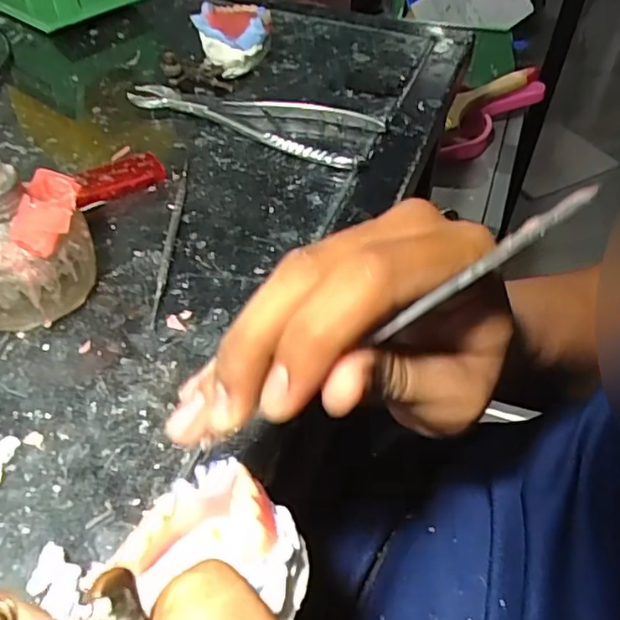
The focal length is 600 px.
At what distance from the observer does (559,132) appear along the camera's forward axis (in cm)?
154.0

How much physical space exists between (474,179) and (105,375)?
0.527 metres

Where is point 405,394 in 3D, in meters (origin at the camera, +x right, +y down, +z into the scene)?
(0.031, 0.027, 0.193)

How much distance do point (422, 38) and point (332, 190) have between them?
0.812ft

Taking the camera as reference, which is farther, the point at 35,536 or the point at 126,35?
the point at 126,35

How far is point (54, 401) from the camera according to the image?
0.279 m

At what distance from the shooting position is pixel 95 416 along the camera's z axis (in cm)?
27.5

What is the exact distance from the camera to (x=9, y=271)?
27.8 cm

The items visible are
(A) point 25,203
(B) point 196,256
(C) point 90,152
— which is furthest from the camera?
(C) point 90,152

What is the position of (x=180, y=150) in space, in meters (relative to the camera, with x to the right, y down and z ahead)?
(-0.091, -0.112, 0.419)

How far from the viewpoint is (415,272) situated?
0.171 meters

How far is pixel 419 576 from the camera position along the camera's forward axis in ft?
0.829

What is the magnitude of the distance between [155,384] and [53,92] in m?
0.437

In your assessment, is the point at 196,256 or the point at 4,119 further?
the point at 4,119

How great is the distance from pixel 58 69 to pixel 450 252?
1.676 ft

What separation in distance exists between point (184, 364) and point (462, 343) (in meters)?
0.148

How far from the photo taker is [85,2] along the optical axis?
20.07 inches

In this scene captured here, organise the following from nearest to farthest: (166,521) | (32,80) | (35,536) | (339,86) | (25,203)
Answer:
(166,521)
(35,536)
(25,203)
(339,86)
(32,80)

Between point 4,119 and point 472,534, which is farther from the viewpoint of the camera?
point 4,119

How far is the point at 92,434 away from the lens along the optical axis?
0.269 metres

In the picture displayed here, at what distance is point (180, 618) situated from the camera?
0.408 ft

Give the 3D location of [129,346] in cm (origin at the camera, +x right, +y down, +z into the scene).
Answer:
(-9.2, 1.9, 30.3)

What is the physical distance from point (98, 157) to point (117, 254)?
10.5 cm
